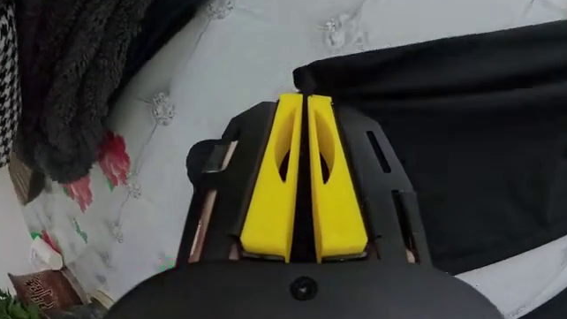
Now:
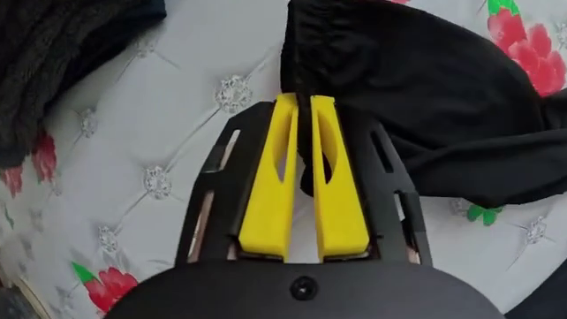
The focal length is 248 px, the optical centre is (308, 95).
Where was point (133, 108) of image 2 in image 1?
[219, 76]
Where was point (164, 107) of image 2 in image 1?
[260, 66]
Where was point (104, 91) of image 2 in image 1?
[178, 67]
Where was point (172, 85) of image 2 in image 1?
[265, 39]
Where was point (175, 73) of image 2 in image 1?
[266, 26]
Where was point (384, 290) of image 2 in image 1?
on the gripper
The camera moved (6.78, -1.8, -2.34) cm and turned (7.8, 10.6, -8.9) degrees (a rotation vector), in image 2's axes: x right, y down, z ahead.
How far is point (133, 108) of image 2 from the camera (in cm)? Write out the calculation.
Match in image 1: (219, 76)
Lens distortion: too large to triangulate
Depth ≈ 23.1 cm
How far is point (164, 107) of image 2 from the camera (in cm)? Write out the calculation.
Match in image 1: (260, 66)
Lens distortion: too large to triangulate
Depth ≈ 22.9 cm
